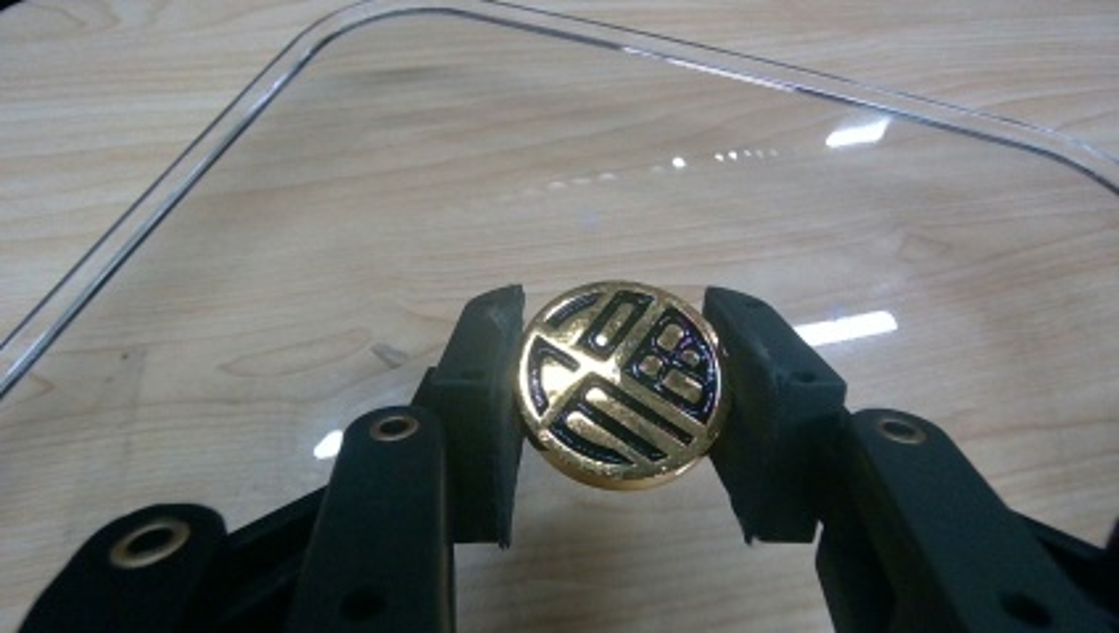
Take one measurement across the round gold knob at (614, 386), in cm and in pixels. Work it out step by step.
Real span ≈ 2.9 cm
Edge pixels: (518, 386), (727, 386)
Apparent span = 727 − 518 = 209 px
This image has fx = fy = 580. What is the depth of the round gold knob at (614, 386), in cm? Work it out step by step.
Depth = focal length × real span / apparent span = 580 × 2.9 / 209 = 8.0 cm
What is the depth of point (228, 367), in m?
0.14
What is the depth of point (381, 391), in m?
0.14
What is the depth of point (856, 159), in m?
0.21
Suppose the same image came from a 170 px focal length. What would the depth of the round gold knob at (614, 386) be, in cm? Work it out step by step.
Depth = focal length × real span / apparent span = 170 × 2.9 / 209 = 2.4 cm
